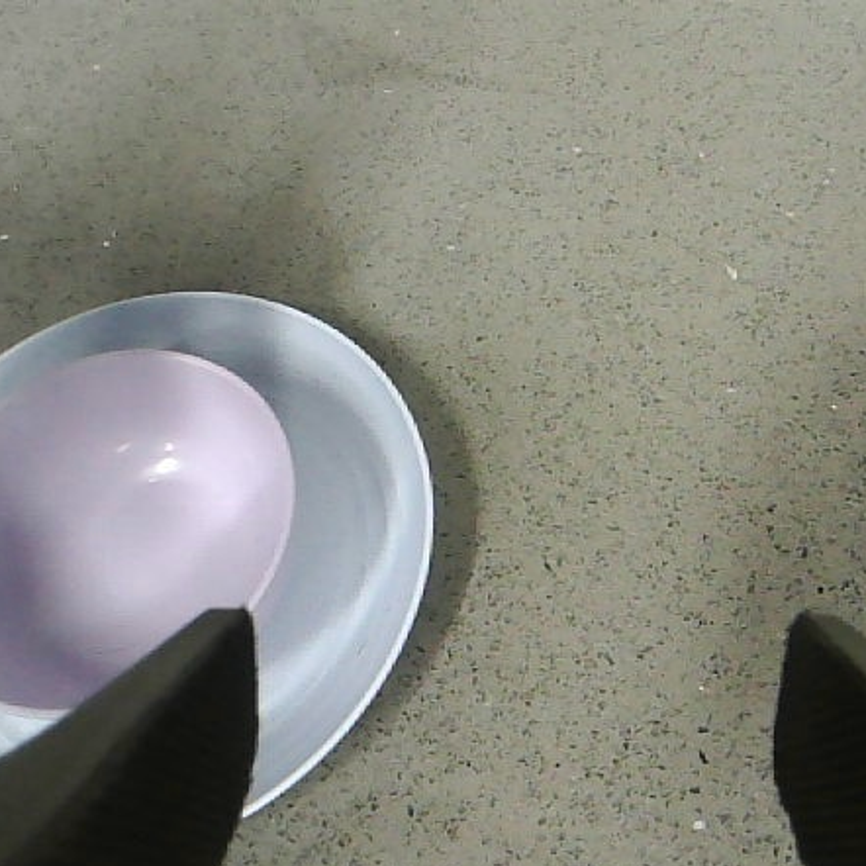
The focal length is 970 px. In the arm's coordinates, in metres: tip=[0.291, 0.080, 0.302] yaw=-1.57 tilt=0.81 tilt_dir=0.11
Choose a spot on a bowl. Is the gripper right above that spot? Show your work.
Bowl: pixel (114, 504)
Spot straight below the gripper: (590, 816)
Offset right in the picture ≈ -0.189 m
Offset up in the picture ≈ 0.118 m
Picture right, in the arm's axes = (cos(yaw), sin(yaw)) = (cos(-1.57), sin(-1.57)) = (0.001, -1.000)
Picture up, in the arm's axes = (-sin(yaw), cos(yaw)) = (1.000, 0.001)
Move = offset right × picture right + offset up × picture up = -0.189 × (0.001, -1.000) + 0.118 × (1.000, 0.001) = (0.118, 0.189) m
Goal = tip + move = (0.291, 0.080) + (0.118, 0.189) = (0.409, 0.269) m
Length of the move = √(0.118² + 0.189²) = 0.223 m
Lined up (within 0.02 m)? 0.223 ≥ 0.02, so no
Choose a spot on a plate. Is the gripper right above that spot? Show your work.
Plate: pixel (336, 616)
Spot straight below the gripper: (590, 816)
Offset right in the picture ≈ -0.091 m
Offset up in the picture ≈ 0.068 m
Picture right, in the arm's axes = (cos(yaw), sin(yaw)) = (cos(-1.57), sin(-1.57)) = (0.001, -1.000)
Picture up, in the arm's axes = (-sin(yaw), cos(yaw)) = (1.000, 0.001)
Move = offset right × picture right + offset up × picture up = -0.091 × (0.001, -1.000) + 0.068 × (1.000, 0.001) = (0.068, 0.091) m
Goal = tip + move = (0.291, 0.080) + (0.068, 0.091) = (0.359, 0.171) m
Length of the move = √(0.068² + 0.091²) = 0.114 m
Lined up (within 0.02 m)? 0.114 ≥ 0.02, so no
